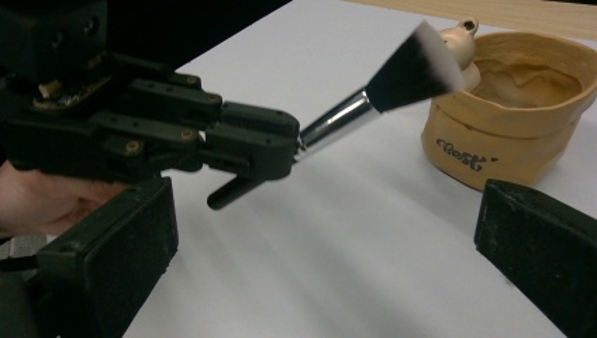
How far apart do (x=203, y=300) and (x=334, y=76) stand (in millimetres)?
262

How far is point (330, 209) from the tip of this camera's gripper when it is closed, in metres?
0.122

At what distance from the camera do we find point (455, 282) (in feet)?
0.570

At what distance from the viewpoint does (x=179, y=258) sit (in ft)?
0.794

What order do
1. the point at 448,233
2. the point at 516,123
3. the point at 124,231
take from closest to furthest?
the point at 124,231
the point at 516,123
the point at 448,233

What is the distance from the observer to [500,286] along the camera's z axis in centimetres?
16.6

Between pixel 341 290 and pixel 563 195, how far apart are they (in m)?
0.150

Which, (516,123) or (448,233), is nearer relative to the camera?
(516,123)

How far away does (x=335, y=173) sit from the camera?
0.253 meters

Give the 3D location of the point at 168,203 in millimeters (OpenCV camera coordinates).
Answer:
(-36, 9, 84)

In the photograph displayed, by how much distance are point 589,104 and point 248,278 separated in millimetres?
217

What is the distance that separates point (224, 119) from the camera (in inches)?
6.00

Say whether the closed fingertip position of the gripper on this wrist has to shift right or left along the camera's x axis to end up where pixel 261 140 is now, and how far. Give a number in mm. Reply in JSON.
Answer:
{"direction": "left", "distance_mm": 25}

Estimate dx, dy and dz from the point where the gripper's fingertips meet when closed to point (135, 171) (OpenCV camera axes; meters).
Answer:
(-0.080, -0.008, 0.021)

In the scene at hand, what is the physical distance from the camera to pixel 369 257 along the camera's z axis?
7.80 inches

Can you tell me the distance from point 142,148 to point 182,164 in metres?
0.018

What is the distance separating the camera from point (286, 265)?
0.211 metres

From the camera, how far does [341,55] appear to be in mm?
373

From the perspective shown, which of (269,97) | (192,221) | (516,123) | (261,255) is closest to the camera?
(516,123)

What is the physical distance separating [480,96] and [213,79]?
1.098ft

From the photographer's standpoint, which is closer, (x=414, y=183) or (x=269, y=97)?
(x=414, y=183)

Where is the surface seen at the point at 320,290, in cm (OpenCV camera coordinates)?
(1.5, 7.7, 19.3)

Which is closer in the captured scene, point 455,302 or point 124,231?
point 124,231

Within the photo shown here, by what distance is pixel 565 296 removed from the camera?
0.066 m

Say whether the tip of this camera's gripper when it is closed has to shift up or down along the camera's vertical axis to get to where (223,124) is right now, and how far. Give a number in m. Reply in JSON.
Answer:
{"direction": "up", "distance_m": 0.029}

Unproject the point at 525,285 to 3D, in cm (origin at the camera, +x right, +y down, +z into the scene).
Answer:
(5.7, 2.9, 7.6)

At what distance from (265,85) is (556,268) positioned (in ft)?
1.144
